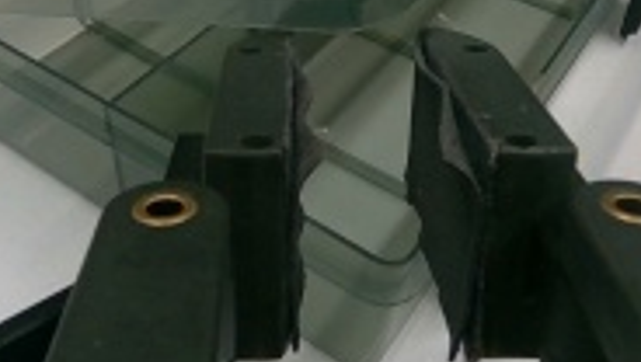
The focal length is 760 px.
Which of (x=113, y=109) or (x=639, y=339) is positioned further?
(x=113, y=109)

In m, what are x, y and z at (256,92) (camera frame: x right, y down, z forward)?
(-0.007, -0.010, 0.087)

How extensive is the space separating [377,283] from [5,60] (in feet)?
0.287

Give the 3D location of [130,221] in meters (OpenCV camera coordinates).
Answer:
(-0.018, 0.004, 0.071)

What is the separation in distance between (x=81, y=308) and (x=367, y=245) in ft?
0.388

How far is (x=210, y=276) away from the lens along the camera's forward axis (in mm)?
64

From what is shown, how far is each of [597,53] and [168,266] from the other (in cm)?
19.7

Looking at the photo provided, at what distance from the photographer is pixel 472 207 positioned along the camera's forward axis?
8.0 cm

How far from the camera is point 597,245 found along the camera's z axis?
0.067 metres

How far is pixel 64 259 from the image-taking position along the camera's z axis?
6.59 inches

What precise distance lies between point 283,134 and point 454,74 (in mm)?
24

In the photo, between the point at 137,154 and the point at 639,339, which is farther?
the point at 137,154

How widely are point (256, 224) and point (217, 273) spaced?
0.014 meters

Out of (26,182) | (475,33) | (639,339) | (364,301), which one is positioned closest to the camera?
(639,339)

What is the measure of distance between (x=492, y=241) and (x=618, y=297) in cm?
1.6

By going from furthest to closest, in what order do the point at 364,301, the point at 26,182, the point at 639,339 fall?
the point at 26,182 > the point at 364,301 > the point at 639,339

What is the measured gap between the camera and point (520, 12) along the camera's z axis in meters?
0.239

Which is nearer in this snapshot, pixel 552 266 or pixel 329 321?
pixel 552 266

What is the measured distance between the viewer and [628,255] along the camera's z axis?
0.214ft

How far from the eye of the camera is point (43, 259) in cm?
16.7

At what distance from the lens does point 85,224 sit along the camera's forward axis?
174 millimetres

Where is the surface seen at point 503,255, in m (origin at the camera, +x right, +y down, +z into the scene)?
(0.018, 0.007, 0.077)

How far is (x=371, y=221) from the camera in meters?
0.180
